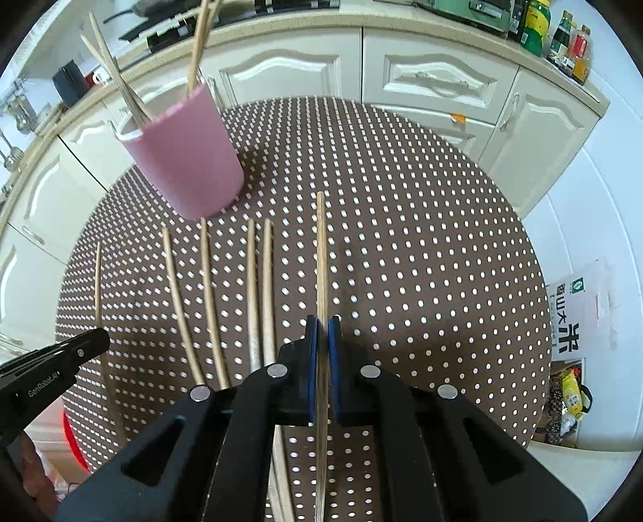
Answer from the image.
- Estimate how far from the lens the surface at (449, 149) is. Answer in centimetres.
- approx. 22.6 centimetres
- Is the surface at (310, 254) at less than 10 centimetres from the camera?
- no
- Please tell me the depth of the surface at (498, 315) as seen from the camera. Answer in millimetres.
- approx. 153 millimetres
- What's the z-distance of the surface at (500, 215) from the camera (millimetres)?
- approx. 188 millimetres
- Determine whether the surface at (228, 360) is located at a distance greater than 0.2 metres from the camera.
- no
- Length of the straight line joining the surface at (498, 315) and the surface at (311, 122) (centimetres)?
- approx. 27.4 centimetres
